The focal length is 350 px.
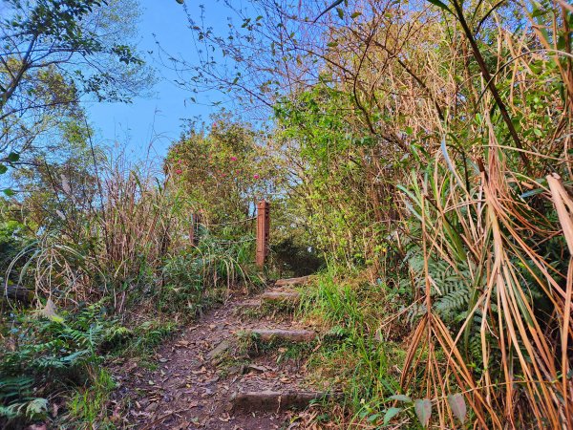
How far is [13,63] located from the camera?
14.8 feet

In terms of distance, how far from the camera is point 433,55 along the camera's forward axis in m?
2.57

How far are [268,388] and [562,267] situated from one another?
5.88ft

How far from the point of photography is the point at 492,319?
4.04ft

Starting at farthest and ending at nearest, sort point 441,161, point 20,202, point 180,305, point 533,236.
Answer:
1. point 20,202
2. point 180,305
3. point 441,161
4. point 533,236

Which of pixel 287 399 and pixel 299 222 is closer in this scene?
pixel 287 399

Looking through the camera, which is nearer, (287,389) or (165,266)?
(287,389)

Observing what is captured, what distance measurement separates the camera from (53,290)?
2.96m

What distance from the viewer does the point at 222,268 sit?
157 inches

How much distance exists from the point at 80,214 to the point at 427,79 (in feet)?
10.5

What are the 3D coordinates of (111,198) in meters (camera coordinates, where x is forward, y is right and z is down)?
(3.39, -1.71, -0.16)

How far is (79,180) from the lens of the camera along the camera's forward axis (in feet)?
12.0

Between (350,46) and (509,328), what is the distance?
215 centimetres

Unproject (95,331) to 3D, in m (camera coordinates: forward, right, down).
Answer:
(2.39, -1.31, 0.80)

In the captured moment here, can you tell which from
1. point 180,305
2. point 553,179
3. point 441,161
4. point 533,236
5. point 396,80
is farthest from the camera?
point 180,305

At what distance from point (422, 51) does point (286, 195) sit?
2793 mm

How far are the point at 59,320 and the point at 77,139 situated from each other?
14.9 feet

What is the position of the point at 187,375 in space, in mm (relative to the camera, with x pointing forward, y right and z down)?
(2617, -744, 1203)

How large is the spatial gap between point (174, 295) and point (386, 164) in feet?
7.68

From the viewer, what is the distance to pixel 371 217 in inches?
116

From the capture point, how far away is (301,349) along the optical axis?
104 inches

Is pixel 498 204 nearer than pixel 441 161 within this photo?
Yes

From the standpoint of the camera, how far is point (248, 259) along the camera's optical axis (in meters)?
4.48
